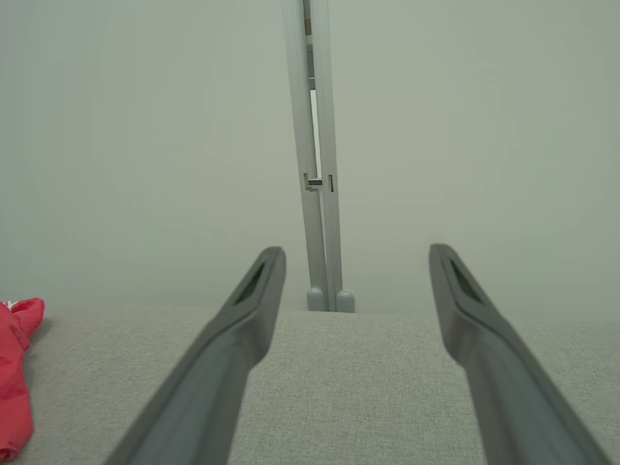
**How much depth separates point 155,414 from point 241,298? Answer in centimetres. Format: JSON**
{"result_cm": 2.9}

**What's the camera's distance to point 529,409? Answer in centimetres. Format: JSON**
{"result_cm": 6.0}

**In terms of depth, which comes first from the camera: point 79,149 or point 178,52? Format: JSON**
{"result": "point 178,52"}

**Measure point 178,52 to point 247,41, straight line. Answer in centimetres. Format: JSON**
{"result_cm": 14.4}

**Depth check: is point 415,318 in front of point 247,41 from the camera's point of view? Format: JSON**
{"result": true}

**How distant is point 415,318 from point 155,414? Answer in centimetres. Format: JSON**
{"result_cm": 44.4}

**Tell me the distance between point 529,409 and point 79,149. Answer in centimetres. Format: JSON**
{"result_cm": 97.6}

